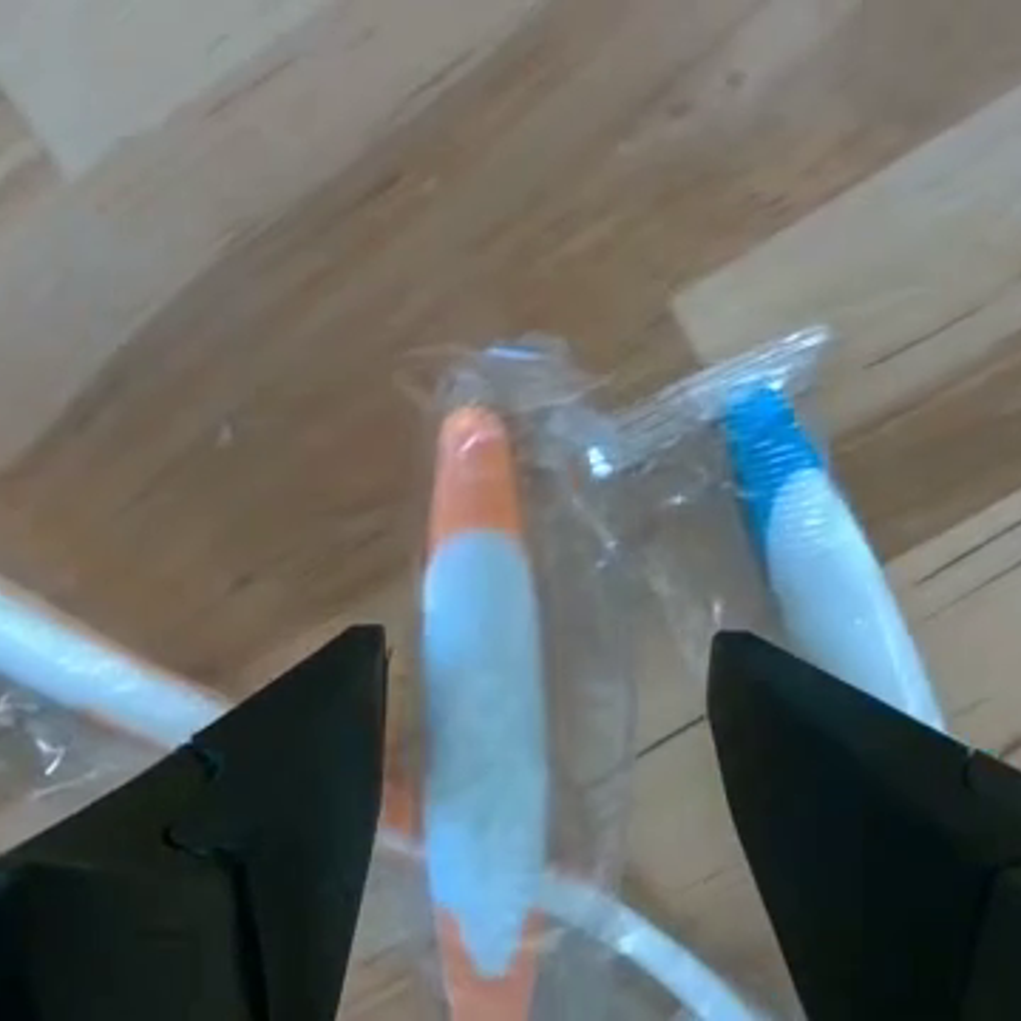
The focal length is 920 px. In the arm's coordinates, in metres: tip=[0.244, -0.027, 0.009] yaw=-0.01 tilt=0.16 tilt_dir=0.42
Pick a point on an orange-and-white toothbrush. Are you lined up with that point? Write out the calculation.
Orange-and-white toothbrush: at (477, 639)
Spot straight below the gripper: (543, 676)
Offset right in the image: about -0.008 m
Offset up in the image: about 0.005 m
Image right, in the arm's axes = (cos(yaw), sin(yaw)) = (cos(-0.01), sin(-0.01)) = (1.000, -0.010)
Image up, in the arm's axes = (-sin(yaw), cos(yaw)) = (0.010, 1.000)
Move = offset right * image right + offset up * image up = -0.008 * (1.000, -0.010) + 0.005 * (0.010, 1.000) = (-0.008, 0.005) m
Goal = tip + move = (0.244, -0.027) + (-0.008, 0.005) = (0.236, -0.022) m
Distance to move = sqrt((-0.008)^2 + 0.005^2) = 0.009 m
Lined up (within 0.02 m)? 0.009 < 0.02, so yes
